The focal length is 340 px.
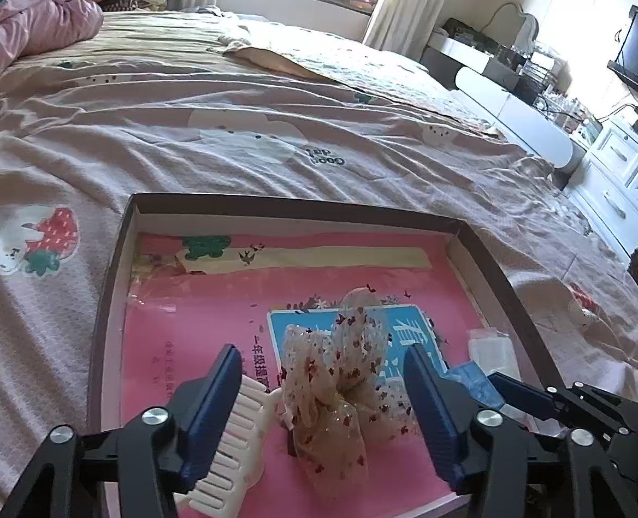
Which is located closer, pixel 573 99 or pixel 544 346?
pixel 544 346

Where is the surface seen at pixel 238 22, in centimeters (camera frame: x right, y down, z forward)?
(-33.6, -100.4, 113.7)

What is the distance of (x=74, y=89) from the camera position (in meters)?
0.361

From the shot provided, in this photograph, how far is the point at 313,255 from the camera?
0.876 feet

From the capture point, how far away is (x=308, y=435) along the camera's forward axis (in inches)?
5.76

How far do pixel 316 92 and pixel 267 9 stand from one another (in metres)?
2.270

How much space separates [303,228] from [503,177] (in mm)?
474

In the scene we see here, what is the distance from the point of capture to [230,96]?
445 millimetres

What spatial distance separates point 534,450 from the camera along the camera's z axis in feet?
0.202

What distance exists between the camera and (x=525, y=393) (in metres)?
0.175

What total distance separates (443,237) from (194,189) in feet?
0.798

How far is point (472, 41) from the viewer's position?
6.868 ft

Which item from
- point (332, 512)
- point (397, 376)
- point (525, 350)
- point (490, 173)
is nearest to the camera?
point (332, 512)

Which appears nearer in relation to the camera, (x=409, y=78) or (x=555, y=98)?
(x=409, y=78)

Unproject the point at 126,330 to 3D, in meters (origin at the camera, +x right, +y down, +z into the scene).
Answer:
(-0.115, 0.042, 0.175)

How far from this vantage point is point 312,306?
0.232 metres

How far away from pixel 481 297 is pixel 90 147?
42.1 centimetres

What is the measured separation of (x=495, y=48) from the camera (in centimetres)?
201.7

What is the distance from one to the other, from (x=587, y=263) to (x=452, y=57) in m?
2.241

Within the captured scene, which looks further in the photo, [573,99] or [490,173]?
[573,99]

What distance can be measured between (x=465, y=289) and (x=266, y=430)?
238 mm

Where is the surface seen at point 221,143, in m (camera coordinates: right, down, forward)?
(-0.110, -0.131, 0.356)

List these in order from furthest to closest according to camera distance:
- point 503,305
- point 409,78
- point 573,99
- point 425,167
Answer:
point 573,99 → point 409,78 → point 425,167 → point 503,305
